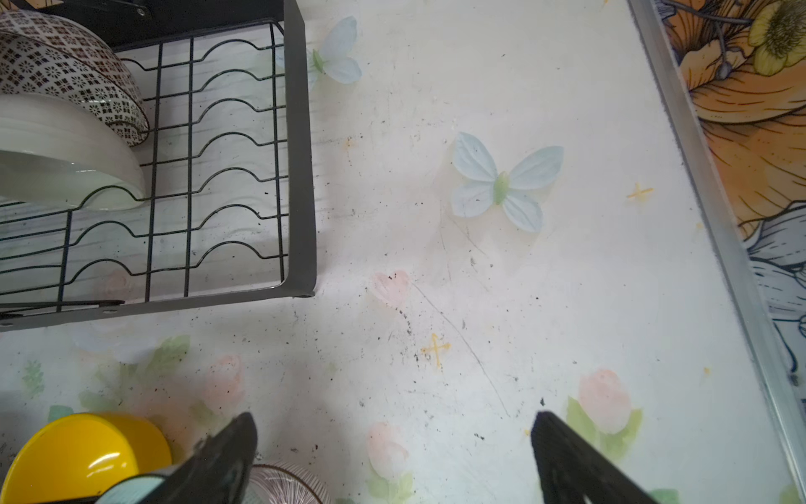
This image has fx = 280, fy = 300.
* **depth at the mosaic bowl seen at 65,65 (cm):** 22.1
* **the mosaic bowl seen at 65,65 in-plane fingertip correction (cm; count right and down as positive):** [-25.4, -12.1]
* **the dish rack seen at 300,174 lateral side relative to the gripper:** left
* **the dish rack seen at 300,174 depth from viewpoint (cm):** 23.5
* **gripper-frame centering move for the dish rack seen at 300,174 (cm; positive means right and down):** [-7.6, -4.6]
